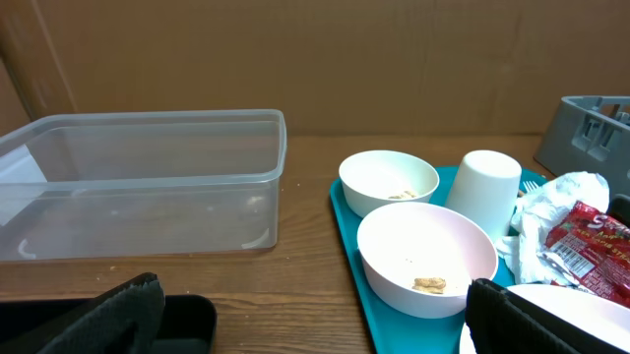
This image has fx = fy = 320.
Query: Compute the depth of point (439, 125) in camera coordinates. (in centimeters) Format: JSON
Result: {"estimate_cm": 61.6}
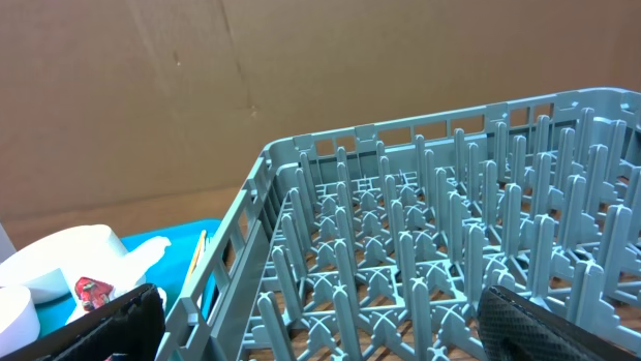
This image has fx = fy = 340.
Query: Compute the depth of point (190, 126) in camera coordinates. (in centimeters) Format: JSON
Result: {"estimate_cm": 60.8}
